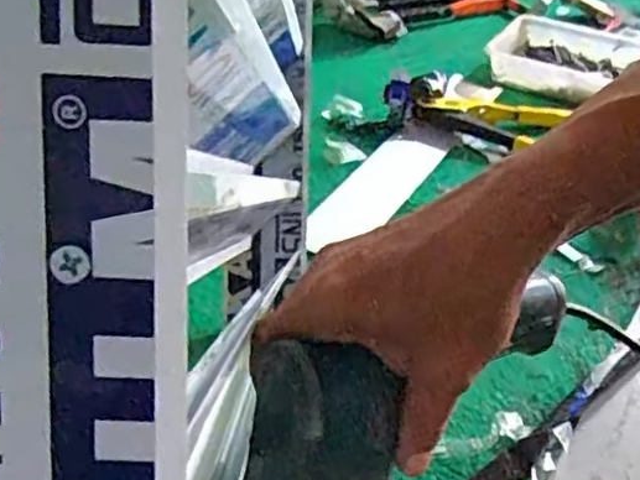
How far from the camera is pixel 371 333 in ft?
1.074

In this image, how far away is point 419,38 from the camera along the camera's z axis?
51.56 inches

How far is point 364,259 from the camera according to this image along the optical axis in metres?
0.332

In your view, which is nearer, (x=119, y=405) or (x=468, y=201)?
(x=119, y=405)

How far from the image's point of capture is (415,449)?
35.3 centimetres

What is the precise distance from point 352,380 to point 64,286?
0.205 metres

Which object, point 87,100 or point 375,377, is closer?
point 87,100

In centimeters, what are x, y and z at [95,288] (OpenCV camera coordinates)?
(-4.1, 0.9, 14.6)

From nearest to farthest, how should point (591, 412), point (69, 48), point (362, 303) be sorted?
point (69, 48) < point (362, 303) < point (591, 412)

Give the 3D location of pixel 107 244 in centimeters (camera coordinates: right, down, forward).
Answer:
(-3.9, 0.1, 14.6)

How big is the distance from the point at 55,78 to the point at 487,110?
981 millimetres

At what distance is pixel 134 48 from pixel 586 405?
1.915ft

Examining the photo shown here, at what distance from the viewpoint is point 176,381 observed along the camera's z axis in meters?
0.148

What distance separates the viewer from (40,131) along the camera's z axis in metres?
0.144

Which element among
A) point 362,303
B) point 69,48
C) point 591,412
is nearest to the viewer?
point 69,48

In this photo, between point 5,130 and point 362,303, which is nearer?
point 5,130

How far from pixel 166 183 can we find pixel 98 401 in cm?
4.3

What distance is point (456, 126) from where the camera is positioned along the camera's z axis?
1.030 meters

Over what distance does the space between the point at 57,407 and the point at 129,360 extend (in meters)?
0.017

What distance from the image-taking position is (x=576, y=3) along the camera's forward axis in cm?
140.4

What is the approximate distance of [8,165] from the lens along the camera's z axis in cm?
14.5

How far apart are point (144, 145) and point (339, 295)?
193mm

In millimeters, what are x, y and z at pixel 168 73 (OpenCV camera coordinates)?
(-26, -29, 142)
